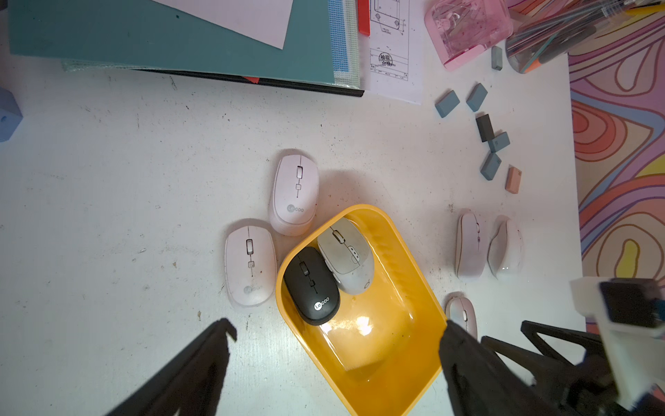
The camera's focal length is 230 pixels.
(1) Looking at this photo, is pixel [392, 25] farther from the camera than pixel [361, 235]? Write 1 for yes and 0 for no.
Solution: 1
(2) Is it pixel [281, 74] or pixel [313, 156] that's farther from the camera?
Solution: pixel [313, 156]
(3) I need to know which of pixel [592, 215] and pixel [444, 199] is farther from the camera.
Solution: pixel [592, 215]
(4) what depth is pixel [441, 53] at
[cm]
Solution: 40.6 cm
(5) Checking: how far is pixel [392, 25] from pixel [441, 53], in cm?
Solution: 10.0 cm
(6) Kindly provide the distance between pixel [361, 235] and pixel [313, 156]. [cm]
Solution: 12.3 cm
